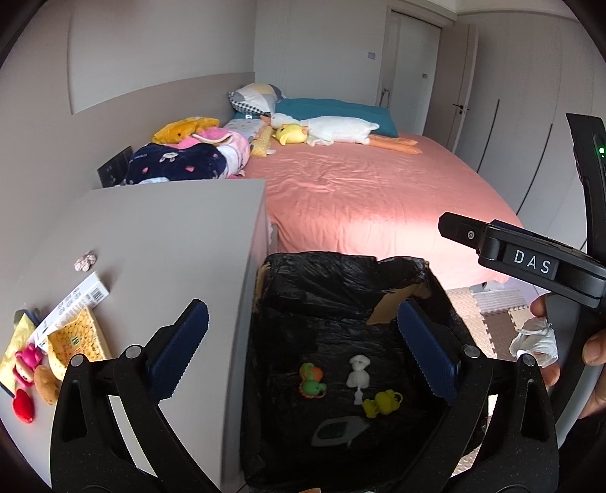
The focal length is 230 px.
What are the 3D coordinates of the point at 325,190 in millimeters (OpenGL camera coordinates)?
(87, 218, -968)

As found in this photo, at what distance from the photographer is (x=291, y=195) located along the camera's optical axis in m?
0.910

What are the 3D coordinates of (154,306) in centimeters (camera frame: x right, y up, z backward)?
(-16.6, -7.1, -21.2)

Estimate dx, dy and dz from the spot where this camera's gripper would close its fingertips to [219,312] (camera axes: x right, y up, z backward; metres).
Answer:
(-0.087, -0.036, -0.089)

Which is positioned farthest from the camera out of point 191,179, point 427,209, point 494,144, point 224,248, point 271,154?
point 494,144

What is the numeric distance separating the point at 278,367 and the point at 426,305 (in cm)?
31.3

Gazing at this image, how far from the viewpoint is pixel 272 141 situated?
1.403 m

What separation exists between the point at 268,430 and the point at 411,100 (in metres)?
4.509

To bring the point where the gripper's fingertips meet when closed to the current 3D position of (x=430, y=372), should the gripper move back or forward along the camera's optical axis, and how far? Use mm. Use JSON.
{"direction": "back", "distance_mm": 62}

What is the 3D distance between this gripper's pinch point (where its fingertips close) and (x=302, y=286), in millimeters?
303

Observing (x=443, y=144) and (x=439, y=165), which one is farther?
(x=443, y=144)

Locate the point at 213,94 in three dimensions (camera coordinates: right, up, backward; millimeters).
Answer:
(-570, 922, -1164)

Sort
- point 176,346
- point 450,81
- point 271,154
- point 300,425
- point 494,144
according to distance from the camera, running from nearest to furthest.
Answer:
point 176,346
point 300,425
point 271,154
point 494,144
point 450,81

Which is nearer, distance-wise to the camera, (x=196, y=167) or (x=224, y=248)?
(x=224, y=248)

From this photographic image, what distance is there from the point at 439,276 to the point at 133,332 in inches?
46.70

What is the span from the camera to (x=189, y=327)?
0.085 metres

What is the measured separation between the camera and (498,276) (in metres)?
1.059

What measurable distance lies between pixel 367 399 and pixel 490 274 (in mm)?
1177

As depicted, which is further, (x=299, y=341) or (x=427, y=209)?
(x=427, y=209)

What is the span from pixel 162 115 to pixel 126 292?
80.9 centimetres

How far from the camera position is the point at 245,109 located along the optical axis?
5.067 feet

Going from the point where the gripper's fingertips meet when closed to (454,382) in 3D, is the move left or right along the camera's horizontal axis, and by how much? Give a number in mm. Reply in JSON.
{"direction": "right", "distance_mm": 49}

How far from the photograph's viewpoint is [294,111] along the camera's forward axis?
159.0cm

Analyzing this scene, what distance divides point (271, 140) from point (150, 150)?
0.985 m

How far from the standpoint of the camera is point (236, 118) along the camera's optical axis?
1658mm

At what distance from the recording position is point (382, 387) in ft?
1.302

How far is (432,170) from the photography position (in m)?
1.259
